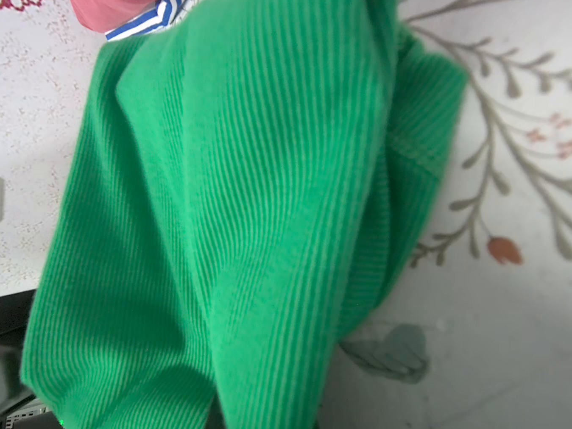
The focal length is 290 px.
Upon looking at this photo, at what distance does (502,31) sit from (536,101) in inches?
0.72

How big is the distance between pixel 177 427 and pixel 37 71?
0.58m

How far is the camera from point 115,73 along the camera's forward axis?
3.93 inches

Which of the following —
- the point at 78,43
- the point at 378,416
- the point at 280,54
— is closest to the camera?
the point at 280,54

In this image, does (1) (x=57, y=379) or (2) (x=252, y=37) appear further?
(1) (x=57, y=379)

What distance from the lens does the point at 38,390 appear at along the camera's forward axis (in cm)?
8.9

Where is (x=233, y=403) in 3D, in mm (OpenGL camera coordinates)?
(-12, -40, -64)

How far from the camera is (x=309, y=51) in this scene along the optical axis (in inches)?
2.36

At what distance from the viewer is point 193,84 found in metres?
0.07

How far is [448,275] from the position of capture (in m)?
0.07

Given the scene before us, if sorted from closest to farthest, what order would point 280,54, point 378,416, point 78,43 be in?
point 280,54 < point 378,416 < point 78,43

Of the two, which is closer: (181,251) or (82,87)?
(181,251)

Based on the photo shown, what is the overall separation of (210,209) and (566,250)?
76 mm

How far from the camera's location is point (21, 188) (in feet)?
1.54

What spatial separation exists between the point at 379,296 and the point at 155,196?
81 millimetres

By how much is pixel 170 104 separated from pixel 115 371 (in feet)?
0.28

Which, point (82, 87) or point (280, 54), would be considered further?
point (82, 87)

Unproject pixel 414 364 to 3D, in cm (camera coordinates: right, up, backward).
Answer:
(3.3, -3.6, -7.8)

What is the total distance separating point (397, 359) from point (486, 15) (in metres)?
0.08

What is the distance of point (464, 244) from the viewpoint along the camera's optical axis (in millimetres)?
72

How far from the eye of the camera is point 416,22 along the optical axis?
0.08 m

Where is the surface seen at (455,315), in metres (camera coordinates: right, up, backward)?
(0.040, -0.022, -0.072)
